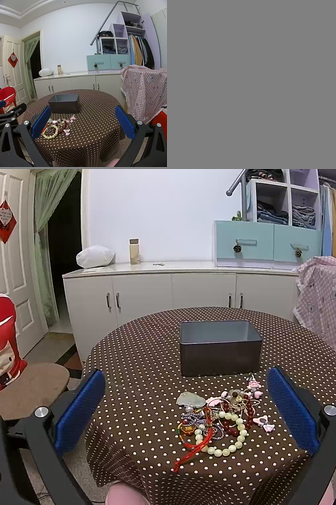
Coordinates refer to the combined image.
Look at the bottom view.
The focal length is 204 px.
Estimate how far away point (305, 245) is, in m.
1.099
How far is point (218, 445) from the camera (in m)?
0.207
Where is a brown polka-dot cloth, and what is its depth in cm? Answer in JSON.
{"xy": [139, 372], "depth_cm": 35.4}
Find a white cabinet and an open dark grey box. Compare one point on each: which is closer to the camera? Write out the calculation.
White cabinet: at (178, 290), depth ≈ 117.5 cm
Open dark grey box: at (220, 347), depth ≈ 32.3 cm
Compare the depths: 32.3 < 117.5
Answer: open dark grey box
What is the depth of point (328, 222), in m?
0.985
